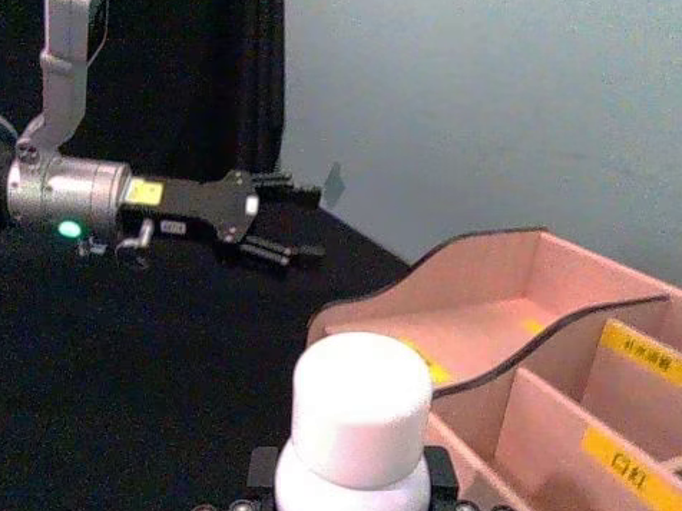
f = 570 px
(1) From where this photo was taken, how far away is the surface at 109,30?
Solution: Its depth is about 34.6 inches.
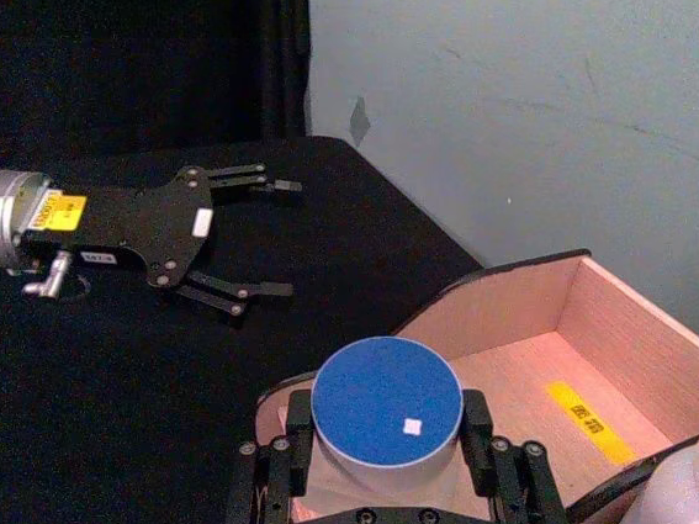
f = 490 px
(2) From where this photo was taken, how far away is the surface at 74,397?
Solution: Its depth is about 13.5 inches.
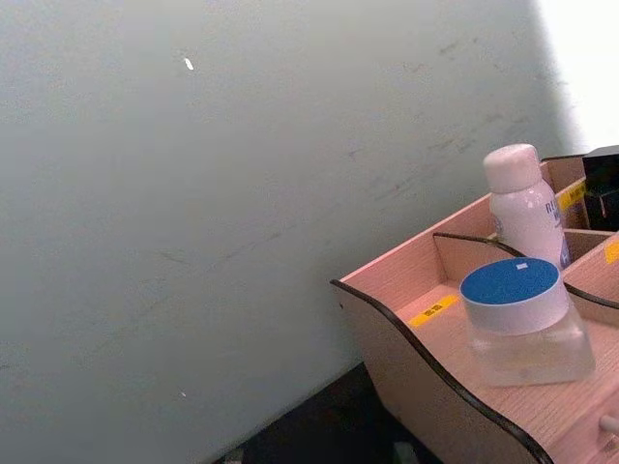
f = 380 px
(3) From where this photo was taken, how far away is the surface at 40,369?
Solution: Its depth is about 13.8 inches.
